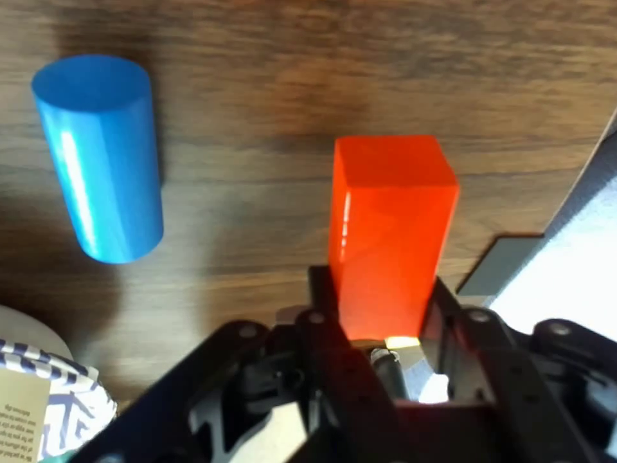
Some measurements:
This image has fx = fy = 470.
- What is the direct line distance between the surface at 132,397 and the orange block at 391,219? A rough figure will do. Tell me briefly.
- About 251mm.
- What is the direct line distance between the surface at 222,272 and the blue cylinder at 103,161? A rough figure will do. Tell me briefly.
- About 102mm.
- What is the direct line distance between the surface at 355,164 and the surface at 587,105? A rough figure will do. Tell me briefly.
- About 110mm.
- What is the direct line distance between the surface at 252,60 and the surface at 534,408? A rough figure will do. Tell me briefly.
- About 116mm.
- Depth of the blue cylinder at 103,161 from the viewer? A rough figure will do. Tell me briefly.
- 124mm.
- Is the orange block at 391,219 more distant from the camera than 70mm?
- yes
